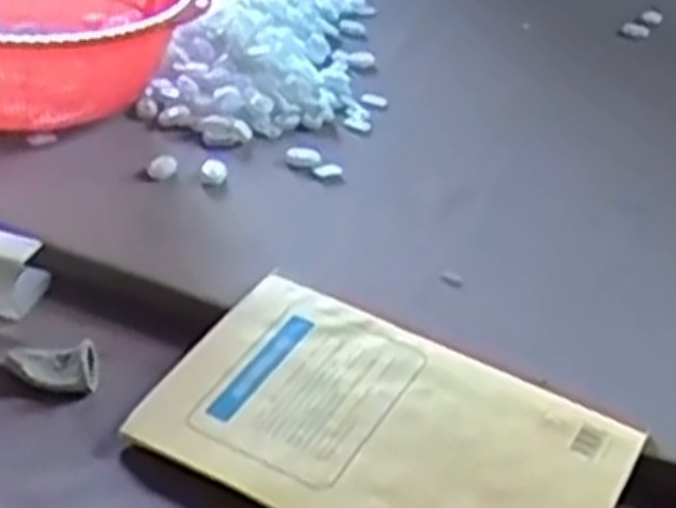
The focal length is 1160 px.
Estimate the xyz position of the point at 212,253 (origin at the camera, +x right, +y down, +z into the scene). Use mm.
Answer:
(-78, 0, 719)

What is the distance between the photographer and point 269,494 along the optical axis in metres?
0.511

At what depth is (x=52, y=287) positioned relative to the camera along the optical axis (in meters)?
0.635

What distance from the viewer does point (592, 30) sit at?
44.95 inches

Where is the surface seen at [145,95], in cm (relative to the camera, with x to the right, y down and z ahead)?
(-13.8, -11.4, 82.4)

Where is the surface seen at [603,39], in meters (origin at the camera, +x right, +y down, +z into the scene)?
(0.257, -0.208, 1.135)

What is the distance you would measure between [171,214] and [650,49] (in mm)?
563

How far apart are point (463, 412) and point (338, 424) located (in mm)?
60

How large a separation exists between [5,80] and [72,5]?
13.1 centimetres

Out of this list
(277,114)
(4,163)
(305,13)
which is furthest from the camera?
(305,13)

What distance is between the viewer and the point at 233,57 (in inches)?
33.46

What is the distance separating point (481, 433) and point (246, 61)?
1.327 feet

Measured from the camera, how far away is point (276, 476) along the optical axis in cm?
52.0

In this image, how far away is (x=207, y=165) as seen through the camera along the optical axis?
0.743 m

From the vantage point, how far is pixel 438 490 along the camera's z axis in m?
0.518

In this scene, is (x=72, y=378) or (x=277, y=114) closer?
(x=72, y=378)

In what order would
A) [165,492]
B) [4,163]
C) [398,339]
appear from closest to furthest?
[165,492], [398,339], [4,163]

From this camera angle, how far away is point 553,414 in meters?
0.564

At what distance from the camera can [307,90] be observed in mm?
859

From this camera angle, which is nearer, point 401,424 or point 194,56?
point 401,424

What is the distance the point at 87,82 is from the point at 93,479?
0.347 metres

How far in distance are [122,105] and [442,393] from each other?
0.364 m

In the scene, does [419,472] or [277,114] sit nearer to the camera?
[419,472]
